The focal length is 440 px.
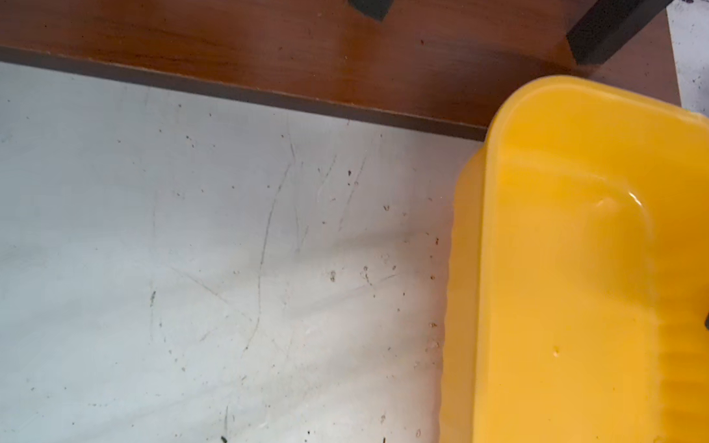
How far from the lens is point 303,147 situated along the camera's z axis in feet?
0.897

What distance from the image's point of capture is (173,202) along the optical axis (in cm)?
24.9

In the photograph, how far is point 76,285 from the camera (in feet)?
0.748

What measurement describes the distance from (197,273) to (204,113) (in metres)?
0.092

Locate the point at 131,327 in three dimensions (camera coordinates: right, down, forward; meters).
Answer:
(-0.115, 0.051, 0.227)

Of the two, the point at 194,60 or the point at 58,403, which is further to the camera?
the point at 194,60

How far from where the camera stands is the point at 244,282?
243mm

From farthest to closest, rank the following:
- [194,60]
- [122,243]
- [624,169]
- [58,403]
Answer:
[624,169] > [194,60] > [122,243] > [58,403]

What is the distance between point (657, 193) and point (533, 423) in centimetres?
16.2

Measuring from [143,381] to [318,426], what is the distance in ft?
0.298

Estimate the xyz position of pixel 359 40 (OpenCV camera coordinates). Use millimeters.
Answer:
(3, -109, 286)

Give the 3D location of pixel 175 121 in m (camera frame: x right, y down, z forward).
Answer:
(-0.106, -0.055, 0.264)

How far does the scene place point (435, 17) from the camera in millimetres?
303

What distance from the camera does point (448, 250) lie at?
27.1cm

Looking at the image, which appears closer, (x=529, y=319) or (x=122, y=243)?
(x=122, y=243)

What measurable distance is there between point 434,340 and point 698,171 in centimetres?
18.4

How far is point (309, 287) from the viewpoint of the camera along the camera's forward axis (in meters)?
0.249

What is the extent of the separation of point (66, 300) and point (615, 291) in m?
0.321

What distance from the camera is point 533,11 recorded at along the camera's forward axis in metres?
0.321

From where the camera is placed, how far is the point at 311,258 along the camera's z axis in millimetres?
254

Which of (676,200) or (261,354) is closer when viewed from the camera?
(261,354)

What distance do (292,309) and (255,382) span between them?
1.60 inches

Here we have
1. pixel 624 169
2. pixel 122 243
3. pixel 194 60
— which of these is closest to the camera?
pixel 122 243
